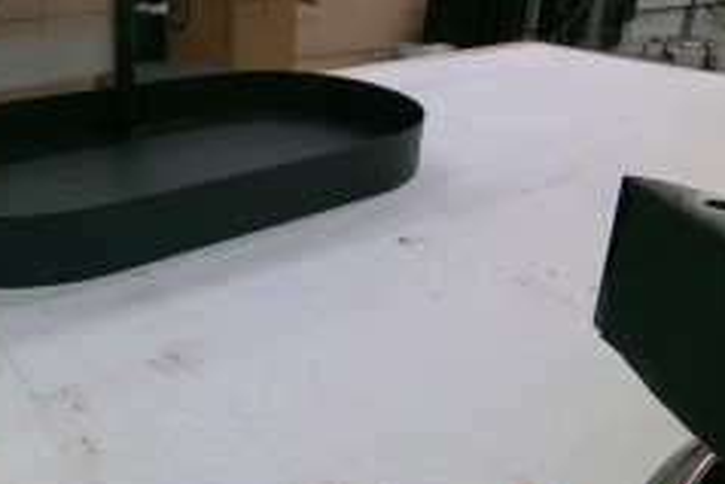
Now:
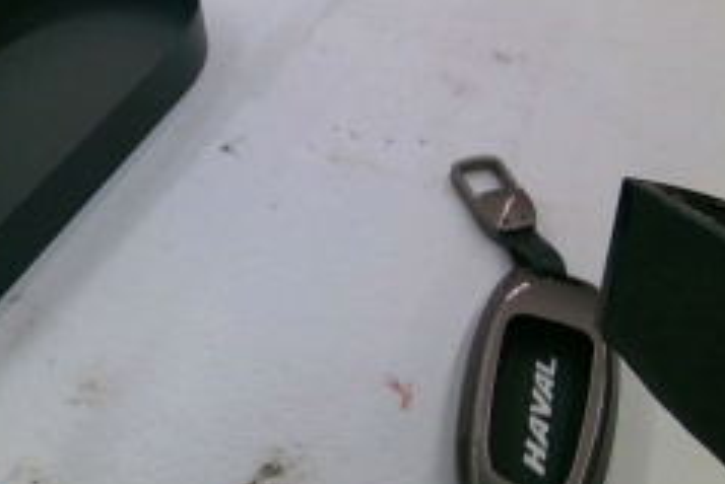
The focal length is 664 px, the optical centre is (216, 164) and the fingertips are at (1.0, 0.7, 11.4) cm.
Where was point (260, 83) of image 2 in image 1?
[459, 208]
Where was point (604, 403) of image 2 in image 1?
out of view
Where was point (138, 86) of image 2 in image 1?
[313, 158]
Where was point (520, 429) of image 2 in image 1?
out of view
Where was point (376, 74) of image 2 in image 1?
[594, 235]
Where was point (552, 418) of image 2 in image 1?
out of view
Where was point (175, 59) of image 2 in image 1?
[364, 155]
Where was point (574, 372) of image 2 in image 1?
out of view
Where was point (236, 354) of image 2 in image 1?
[340, 392]
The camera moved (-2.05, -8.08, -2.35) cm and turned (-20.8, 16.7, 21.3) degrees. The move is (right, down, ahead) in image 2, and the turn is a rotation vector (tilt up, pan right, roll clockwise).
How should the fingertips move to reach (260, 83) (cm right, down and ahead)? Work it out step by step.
Same point in image 1: (459, 208)
Lens distortion: small
Corrected for the turn = (459, 208) rotated by (20.8, -16.7, -21.3) degrees = (220, -88)
Parallax in y = -88 - 83 = -171 px
Pixels from centre = -88 - 164 = -252 px
Depth = (focal length * move down - pixels from centre * move ahead) / parallax = (664 * (-8.08) - (-252) * (-2.35)) / (-171) = (-5365.12 - 592.2) / (-171) = -5957.32 / (-171) = 34.8 cm
Right of the camera = (x - centre x) * depth / focal length = (260 - 216) * 34.8 / 664 = 2.3 cm
Down from the camera = (y - centre y) * depth / focal length = (83 - 164) * 34.8 / 664 = -4.2 cm
Offset = (right, down, depth) - fingertips = (2.3, -4.2, 34.8) - (1.0, 0.7, 11.4) = (1.3, -4.9, 23.4) cm
Is that point where the fingertips would close? no
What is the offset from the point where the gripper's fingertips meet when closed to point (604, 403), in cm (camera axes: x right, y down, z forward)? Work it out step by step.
Same point in image 1: out of view, so can't triangulate
Depth ≈ 18.9 cm
Right of the camera ≈ 11.2 cm
Down from the camera ≈ 6.9 cm
Offset = (right, down, depth) - fingertips = (11.2, 6.9, 18.9) - (1.0, 0.7, 11.4) = (10.2, 6.2, 7.5) cm
Is that point where the fingertips would close? no
